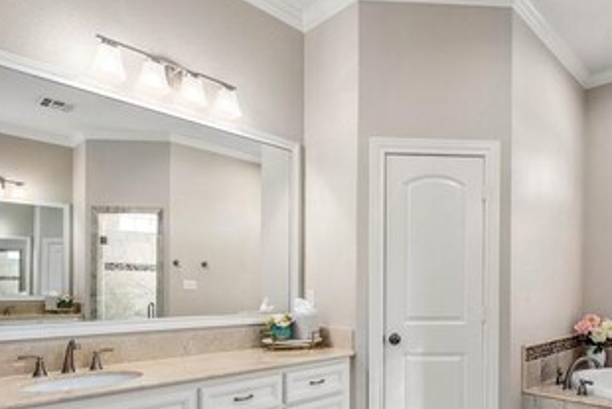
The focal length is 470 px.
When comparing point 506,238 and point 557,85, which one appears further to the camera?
point 557,85

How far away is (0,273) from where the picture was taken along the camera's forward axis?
225 centimetres

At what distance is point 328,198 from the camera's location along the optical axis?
9.80 feet

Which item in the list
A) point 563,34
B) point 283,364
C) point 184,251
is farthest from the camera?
point 563,34

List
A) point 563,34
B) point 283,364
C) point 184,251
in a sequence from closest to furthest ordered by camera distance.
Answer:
point 283,364, point 184,251, point 563,34

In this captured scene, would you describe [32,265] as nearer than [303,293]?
Yes

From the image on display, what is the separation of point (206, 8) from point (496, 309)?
7.82 ft

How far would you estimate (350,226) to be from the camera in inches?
111

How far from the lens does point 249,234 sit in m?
2.95

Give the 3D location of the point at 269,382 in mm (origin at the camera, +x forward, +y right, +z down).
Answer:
(2234, -160, 877)

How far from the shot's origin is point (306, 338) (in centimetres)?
275

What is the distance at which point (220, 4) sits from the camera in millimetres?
3043

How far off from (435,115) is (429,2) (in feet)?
2.20

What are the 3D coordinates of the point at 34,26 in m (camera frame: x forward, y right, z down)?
(2.43, -1.10, -0.71)

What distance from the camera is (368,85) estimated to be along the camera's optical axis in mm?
2928

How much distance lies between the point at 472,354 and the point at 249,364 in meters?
1.32

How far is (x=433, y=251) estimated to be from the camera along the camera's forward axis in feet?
8.92

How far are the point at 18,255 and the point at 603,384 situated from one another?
3513 millimetres

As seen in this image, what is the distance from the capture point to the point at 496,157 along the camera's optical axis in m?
2.75

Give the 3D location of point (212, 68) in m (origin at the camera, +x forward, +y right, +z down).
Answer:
(2.95, -0.47, -0.72)

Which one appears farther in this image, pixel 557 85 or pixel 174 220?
pixel 557 85

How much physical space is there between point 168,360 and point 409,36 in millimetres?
2294

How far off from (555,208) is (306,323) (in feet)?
6.43
